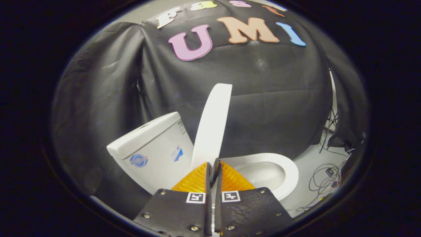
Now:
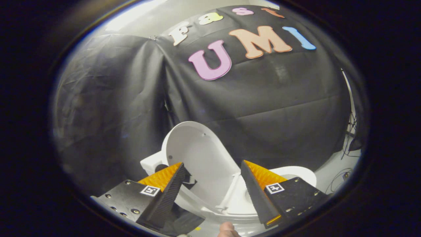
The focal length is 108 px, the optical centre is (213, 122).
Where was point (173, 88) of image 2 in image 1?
[147, 68]
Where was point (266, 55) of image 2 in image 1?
[250, 42]
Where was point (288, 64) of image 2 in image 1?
[272, 53]
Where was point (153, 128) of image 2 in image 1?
[121, 109]
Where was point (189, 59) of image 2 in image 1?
[169, 40]
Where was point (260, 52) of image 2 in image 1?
[244, 39]
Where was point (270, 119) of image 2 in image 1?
[245, 103]
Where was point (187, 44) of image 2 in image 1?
[170, 27]
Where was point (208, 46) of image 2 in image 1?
[192, 29]
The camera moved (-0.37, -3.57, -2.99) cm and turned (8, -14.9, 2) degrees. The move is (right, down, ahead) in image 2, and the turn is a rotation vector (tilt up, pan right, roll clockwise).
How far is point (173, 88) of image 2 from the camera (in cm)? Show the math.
In image 1: (147, 68)
Lens distortion: too large to triangulate
Estimated depth ≈ 74.5 cm
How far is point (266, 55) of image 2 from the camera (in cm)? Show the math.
In image 1: (250, 42)
Lens distortion: too large to triangulate
Estimated depth ≈ 48.5 cm
